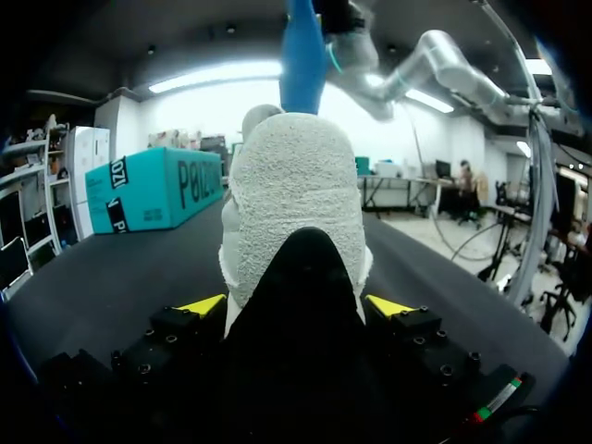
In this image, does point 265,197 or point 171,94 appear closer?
point 265,197

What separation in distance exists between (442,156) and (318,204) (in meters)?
4.852

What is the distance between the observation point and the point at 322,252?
0.233 feet

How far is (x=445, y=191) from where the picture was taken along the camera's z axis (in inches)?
121.22

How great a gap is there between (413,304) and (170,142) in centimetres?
374.4

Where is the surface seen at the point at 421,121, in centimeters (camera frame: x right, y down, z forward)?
(260.1, -220.2, 303.7)

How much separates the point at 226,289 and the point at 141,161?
0.313 metres

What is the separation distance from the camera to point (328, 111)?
2.867 meters

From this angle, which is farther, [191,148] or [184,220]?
[191,148]

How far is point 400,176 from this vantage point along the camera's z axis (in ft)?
9.711

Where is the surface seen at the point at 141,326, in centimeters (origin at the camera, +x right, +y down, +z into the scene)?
(-11.6, 7.4, 9.7)

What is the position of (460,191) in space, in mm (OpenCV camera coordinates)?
(3109, -685, 2713)

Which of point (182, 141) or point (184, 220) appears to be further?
point (182, 141)

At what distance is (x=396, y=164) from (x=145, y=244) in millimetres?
3489

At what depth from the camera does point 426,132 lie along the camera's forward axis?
10.216 ft

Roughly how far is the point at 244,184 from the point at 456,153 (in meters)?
5.255

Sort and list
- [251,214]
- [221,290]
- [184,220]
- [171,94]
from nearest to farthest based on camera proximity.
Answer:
[251,214]
[221,290]
[184,220]
[171,94]

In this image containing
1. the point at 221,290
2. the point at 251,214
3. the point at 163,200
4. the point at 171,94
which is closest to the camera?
the point at 251,214

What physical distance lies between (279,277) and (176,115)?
12.536ft

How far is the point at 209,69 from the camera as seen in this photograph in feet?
6.440

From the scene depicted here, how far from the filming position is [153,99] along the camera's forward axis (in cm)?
235.4

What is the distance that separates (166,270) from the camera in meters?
0.180

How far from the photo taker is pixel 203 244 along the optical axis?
25.3 cm
